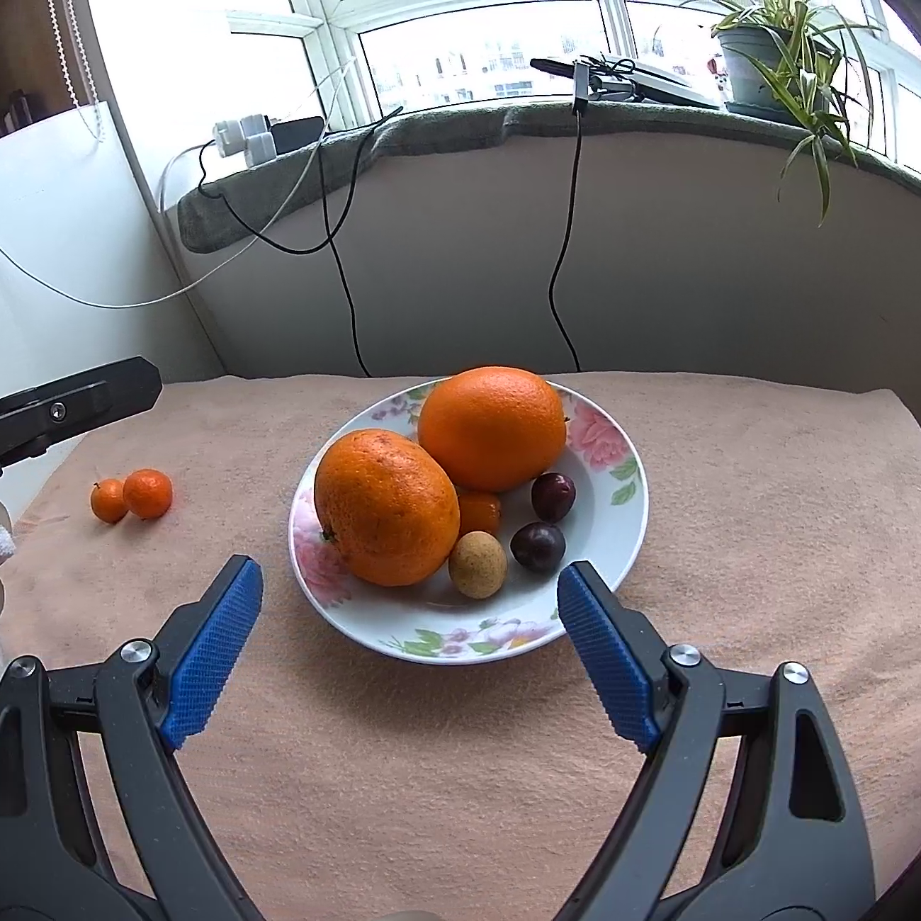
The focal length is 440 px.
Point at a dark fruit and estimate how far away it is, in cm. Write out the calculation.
Location: (539, 545)
Opposite edges: (527, 569), (548, 524)
Size in pixels = √((548 - 527)² + (569 - 524)²) = 50 px
Physical size ≈ 2.2 cm
Distance from the camera = focal length · physical size / size in pixels = 440 · 2.2 / 50 = 19.4 cm
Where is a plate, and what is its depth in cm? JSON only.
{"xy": [425, 621], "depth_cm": 17.5}
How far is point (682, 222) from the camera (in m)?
0.30
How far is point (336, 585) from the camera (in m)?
0.19
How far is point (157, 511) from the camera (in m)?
0.29
